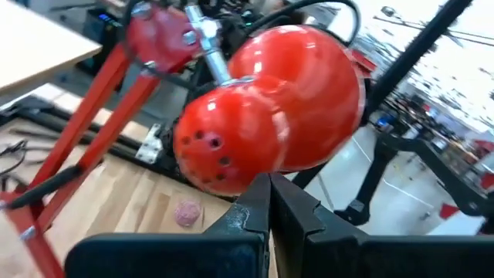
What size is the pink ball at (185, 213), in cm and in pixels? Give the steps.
Physical size ≈ 6.6 cm
Edges: (179, 224), (195, 200)
Size in pixels = sqrt((195 - 179)^2 + (224 - 200)^2) = 29 px
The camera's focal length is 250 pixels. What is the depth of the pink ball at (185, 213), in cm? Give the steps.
Distance = focal length * physical size / size in pixels = 250 * 6.6 / 29 = 56.9 cm
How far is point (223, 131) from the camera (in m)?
0.13
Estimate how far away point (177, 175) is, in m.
0.71
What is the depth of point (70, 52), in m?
0.93
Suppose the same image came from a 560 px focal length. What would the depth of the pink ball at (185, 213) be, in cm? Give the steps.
Distance = focal length * physical size / size in pixels = 560 * 6.6 / 29 = 127.4 cm
